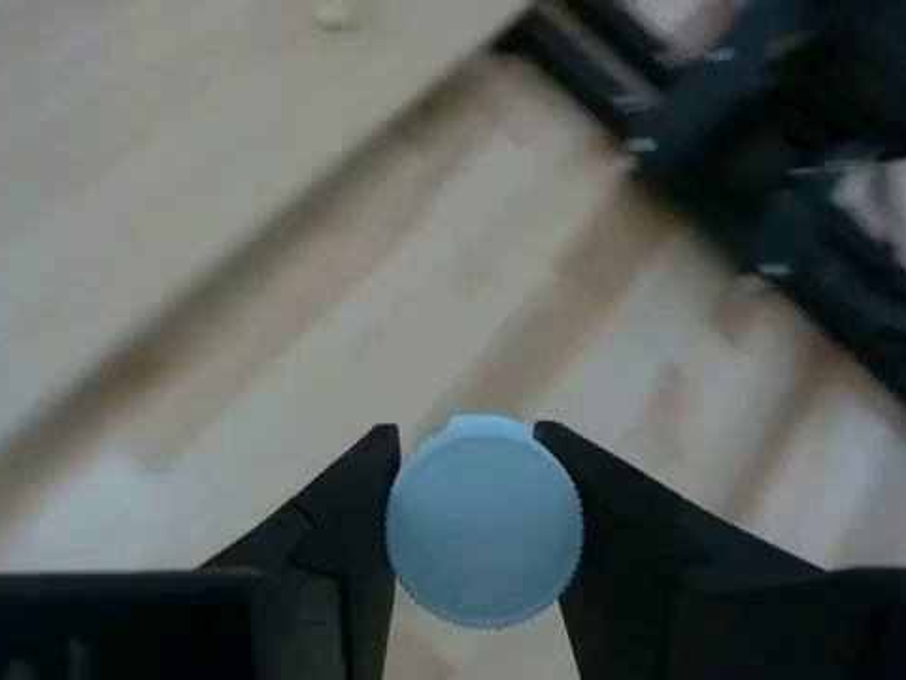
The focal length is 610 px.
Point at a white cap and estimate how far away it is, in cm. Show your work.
Location: (484, 512)
Opposite edges: (417, 449), (549, 605)
Apparent size = √((549 − 417)² + (605 − 449)²) = 204 px
Real size ≈ 2.6 cm
Distance = focal length × real size ÷ apparent size = 610 × 2.6 ÷ 204 = 7.8 cm
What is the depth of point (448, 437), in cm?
8.0
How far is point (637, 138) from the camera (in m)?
0.354
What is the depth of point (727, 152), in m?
0.350
